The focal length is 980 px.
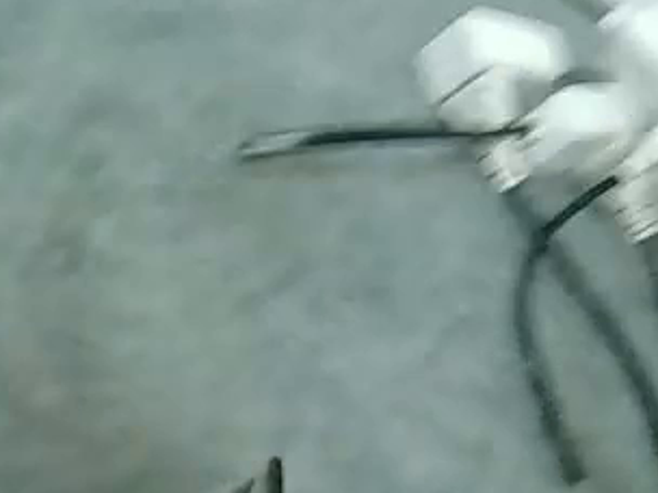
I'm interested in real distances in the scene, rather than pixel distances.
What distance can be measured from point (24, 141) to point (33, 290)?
0.138ft

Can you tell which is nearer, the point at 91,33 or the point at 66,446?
the point at 66,446

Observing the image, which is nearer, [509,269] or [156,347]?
[156,347]

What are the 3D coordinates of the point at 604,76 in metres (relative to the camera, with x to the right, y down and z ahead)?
(0.110, -0.067, 0.388)

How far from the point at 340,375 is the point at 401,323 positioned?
3.3cm

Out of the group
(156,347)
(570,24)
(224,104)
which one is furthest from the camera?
(570,24)

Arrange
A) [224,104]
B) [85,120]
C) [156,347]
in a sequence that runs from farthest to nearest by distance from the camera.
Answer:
[224,104] → [85,120] → [156,347]

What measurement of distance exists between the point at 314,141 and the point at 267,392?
0.086 m

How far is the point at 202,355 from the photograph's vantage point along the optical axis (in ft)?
0.774

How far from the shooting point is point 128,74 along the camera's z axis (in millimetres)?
276

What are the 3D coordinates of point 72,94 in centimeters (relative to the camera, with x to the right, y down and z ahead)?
(-6.6, -3.9, 26.0)

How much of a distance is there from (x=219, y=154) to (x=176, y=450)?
9.5 cm

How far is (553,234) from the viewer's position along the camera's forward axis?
1.122 feet

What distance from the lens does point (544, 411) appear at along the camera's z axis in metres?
0.297

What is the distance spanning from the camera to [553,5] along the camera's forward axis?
46.5 centimetres

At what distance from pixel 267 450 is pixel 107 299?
0.169 ft

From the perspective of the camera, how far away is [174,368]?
229 mm

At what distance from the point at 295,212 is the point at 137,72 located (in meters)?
0.058

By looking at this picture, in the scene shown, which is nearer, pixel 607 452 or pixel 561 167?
pixel 607 452

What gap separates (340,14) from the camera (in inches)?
13.98

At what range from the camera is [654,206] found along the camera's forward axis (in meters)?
0.382

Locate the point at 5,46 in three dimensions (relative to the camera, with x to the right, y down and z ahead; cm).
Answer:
(-8.1, -5.0, 25.7)

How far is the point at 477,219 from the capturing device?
334mm
